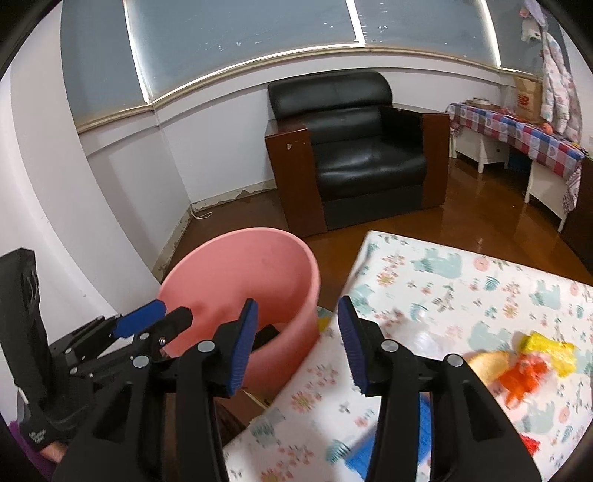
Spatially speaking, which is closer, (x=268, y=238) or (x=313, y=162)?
(x=268, y=238)

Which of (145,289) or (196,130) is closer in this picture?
(145,289)

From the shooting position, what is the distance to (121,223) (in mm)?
930

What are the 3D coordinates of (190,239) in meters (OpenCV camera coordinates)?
(-0.741, -0.036, 1.460)

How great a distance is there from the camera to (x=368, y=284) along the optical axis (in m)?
0.26

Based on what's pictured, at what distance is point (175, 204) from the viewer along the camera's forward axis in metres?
1.52

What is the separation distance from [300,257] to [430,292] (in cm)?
17.0

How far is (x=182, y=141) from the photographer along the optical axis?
1448 millimetres

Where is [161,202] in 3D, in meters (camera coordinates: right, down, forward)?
(-0.924, -0.282, 1.338)

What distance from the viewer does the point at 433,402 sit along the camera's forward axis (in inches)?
2.22

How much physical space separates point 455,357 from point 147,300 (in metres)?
1.00

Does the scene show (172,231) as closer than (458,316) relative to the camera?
No

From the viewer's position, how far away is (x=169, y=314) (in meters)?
0.15

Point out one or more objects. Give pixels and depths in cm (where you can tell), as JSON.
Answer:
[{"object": "bucket", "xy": [245, 278], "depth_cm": 38.8}, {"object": "yellow wrapper", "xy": [549, 352]}, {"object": "orange scrap", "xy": [523, 378]}, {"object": "floral tablecloth", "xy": [445, 282], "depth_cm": 23.3}]

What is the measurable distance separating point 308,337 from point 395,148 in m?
1.10

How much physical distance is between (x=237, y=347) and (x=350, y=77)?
1615 mm

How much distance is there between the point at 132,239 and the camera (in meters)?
1.01

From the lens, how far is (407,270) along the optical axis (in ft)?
0.86
